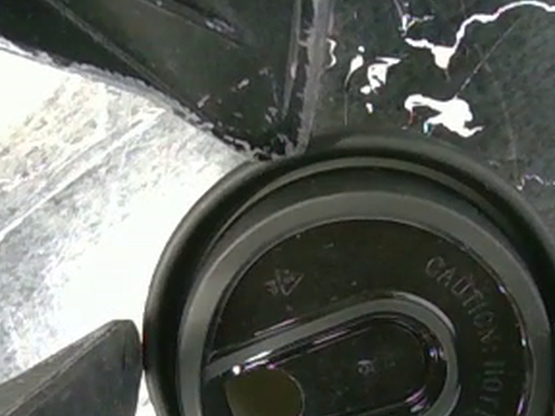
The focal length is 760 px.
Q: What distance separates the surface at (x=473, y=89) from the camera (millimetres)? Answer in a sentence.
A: The camera sees the surface at (x=473, y=89) at a depth of 229 mm.
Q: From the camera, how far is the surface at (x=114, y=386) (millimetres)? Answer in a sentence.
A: The distance between the lens and the surface at (x=114, y=386) is 136 mm.
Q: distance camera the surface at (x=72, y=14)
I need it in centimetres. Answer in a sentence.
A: Seen from the camera, the surface at (x=72, y=14) lies at a depth of 11.0 cm.
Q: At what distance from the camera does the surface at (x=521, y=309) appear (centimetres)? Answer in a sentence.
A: Relative to the camera, the surface at (x=521, y=309) sits at a depth of 13.3 cm.
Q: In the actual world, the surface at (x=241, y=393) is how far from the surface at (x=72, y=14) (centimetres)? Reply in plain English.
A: Straight-line distance, the surface at (x=241, y=393) to the surface at (x=72, y=14): 7.3 cm.
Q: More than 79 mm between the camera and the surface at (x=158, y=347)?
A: yep
